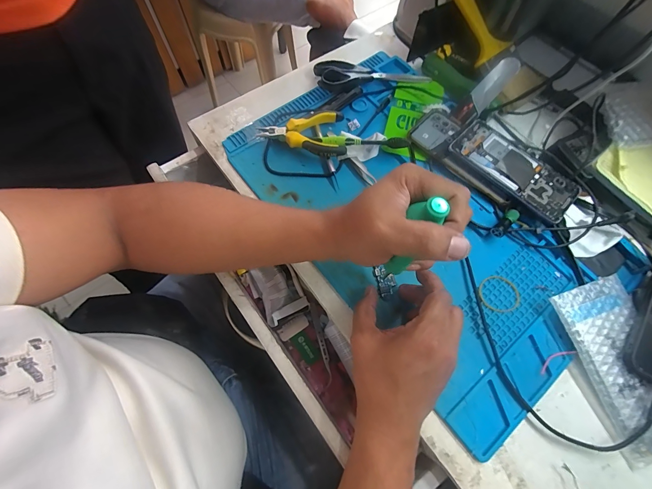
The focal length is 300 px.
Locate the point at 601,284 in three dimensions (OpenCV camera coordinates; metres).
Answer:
(0.305, 0.044, 0.336)

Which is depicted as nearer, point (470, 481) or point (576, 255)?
point (470, 481)

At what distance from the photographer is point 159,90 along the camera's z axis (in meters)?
0.562

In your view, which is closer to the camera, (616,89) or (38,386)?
(38,386)

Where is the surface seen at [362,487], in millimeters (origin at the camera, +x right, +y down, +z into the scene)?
(29, 197, 246)

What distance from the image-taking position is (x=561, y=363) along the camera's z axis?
32.2 centimetres

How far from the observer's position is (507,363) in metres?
0.321

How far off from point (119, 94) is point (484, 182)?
56.8 cm

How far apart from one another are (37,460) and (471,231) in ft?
1.437

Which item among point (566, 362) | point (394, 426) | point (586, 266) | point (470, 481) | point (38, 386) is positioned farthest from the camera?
point (586, 266)

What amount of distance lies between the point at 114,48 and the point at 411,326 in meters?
0.549

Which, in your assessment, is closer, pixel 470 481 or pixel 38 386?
pixel 38 386

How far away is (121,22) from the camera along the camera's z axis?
1.439 ft

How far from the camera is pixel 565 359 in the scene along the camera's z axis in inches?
12.72

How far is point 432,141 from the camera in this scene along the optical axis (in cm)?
40.9

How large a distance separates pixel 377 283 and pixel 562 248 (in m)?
0.235

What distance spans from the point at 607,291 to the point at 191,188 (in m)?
0.459

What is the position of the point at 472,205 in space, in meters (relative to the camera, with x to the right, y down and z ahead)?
(0.189, -0.051, 0.391)

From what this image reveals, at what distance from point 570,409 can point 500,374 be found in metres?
0.079

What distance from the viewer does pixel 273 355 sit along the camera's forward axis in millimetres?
340

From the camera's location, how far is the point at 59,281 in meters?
0.247

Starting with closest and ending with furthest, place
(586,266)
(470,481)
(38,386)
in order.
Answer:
(38,386)
(470,481)
(586,266)

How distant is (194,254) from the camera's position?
300 mm
